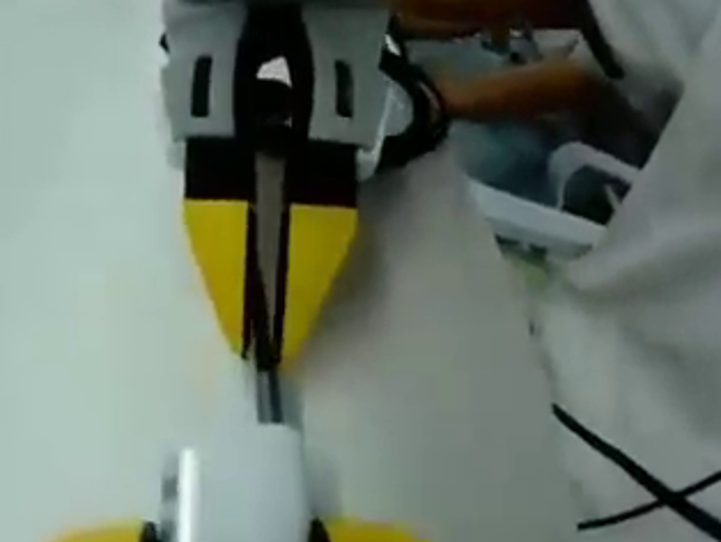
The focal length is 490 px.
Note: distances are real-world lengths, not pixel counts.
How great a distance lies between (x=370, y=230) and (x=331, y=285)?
0.038m

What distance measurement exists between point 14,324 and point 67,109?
16.5 centimetres

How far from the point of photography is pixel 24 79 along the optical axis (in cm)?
27.0

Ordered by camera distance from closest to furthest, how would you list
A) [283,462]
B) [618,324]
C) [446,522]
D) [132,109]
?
1. [283,462]
2. [446,522]
3. [132,109]
4. [618,324]

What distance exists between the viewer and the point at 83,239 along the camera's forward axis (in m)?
0.182

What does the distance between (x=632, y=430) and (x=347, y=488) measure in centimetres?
28.2

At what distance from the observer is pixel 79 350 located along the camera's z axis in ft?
0.489

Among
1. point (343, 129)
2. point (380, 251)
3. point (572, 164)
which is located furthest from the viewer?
point (572, 164)

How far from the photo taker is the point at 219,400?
150mm

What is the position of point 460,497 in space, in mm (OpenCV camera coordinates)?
(36, 71, 144)

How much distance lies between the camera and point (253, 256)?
15.4 centimetres

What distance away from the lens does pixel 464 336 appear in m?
0.187

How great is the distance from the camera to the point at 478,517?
141 millimetres

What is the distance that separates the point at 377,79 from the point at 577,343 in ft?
1.059

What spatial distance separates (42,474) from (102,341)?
2.12 inches

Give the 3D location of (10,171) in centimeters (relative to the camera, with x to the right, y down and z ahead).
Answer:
(-18.0, -5.7, 20.4)

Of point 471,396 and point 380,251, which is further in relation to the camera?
point 380,251

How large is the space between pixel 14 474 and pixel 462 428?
15.1 cm

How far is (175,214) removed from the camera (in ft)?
0.659

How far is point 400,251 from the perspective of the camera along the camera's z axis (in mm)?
210

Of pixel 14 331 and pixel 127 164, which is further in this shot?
pixel 127 164

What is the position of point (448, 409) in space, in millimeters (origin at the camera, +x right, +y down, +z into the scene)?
(33, 47, 165)

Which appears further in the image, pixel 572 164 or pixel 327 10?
pixel 572 164
